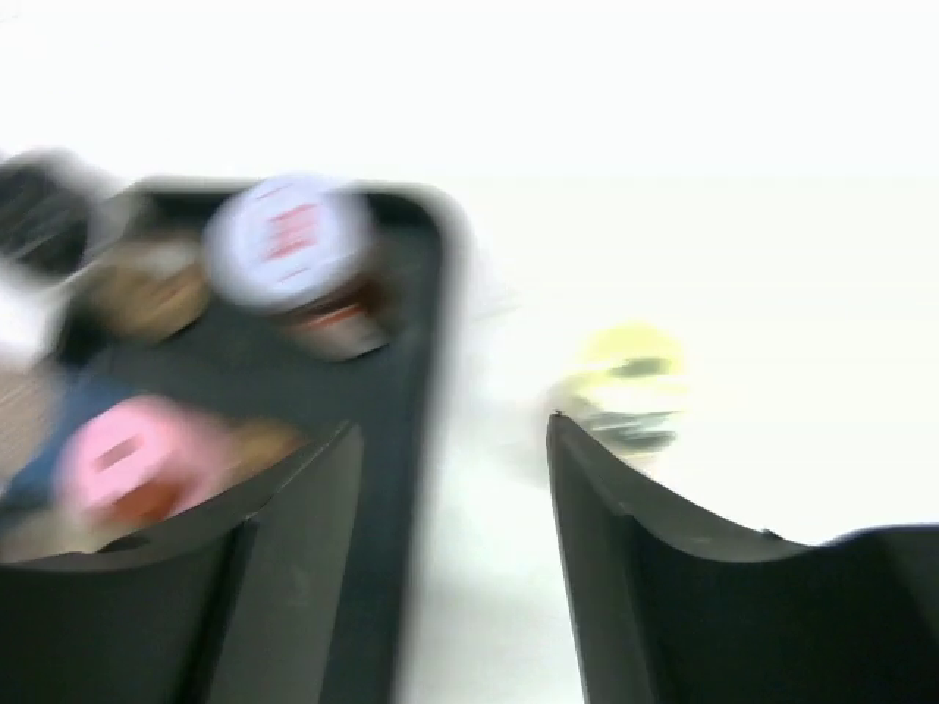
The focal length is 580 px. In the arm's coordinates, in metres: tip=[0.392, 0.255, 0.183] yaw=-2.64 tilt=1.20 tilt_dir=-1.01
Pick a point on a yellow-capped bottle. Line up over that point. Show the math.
Yellow-capped bottle: pixel (624, 385)
Spot straight below the gripper: (512, 492)
Gap right in the image ≈ 0.050 m
Gap up in the image ≈ 0.025 m
Image right, in the arm's axes = (cos(yaw), sin(yaw)) = (cos(-2.64), sin(-2.64)) = (-0.877, -0.481)
Image up, in the arm's axes = (-sin(yaw), cos(yaw)) = (0.481, -0.877)
Move = gap right × image right + gap up × image up = 0.050 × (-0.877, -0.481) + 0.025 × (0.481, -0.877) = (-0.032, -0.046) m
Goal = tip + move = (0.392, 0.255) + (-0.032, -0.046) = (0.360, 0.209) m
Length of the move = √((-0.032)² + (-0.046)²) = 0.056 m
Lined up before the move (within 0.02 m)? 0.056 ≥ 0.02, so no
